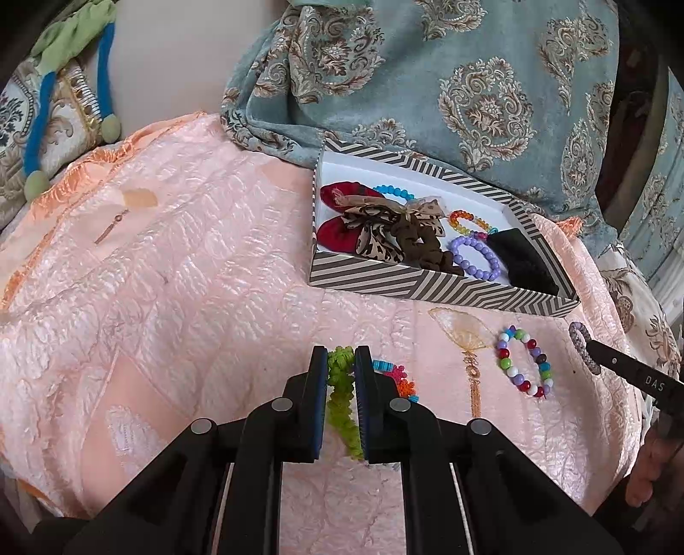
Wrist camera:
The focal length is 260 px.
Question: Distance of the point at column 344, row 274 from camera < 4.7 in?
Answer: No.

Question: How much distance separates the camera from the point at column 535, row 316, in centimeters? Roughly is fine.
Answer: 24 cm.

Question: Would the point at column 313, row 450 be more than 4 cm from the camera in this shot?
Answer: Yes.

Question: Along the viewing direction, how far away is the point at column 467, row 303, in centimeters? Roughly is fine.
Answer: 21 cm.

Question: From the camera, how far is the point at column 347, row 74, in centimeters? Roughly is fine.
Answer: 34 cm.

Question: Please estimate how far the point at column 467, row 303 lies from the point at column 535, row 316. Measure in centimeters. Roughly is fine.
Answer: 11 cm.

